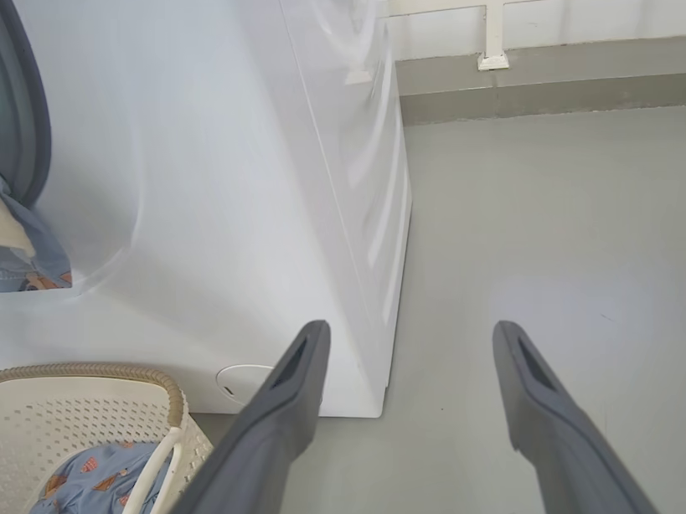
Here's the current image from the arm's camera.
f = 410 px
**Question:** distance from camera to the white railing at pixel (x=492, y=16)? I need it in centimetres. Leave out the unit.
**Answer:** 80.8

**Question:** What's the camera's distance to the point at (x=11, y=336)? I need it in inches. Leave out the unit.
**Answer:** 16.7

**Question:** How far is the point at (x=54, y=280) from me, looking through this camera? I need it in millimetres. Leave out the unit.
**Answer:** 326

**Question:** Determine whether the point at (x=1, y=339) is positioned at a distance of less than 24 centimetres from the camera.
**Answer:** no

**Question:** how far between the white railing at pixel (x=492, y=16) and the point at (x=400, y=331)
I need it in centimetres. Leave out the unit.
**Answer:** 68.8

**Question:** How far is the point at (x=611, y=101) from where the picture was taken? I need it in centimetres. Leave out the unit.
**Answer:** 82.0

